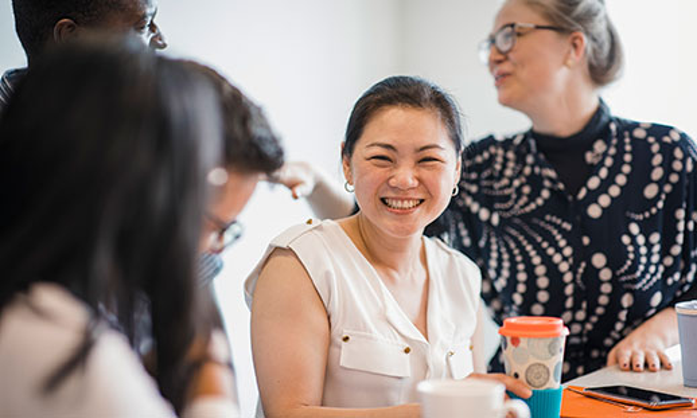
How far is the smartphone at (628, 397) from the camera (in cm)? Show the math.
Edges: (578, 387), (680, 407)
True size parallel to the image plane ~ 20.6 cm
Size in the image = sqrt((680 - 578)**2 + (407 - 387)**2) = 104 px
Focal length ~ 750 px
Distance from the camera = focal length * true size / size in the image = 750 * 20.6 / 104 = 148.6 cm
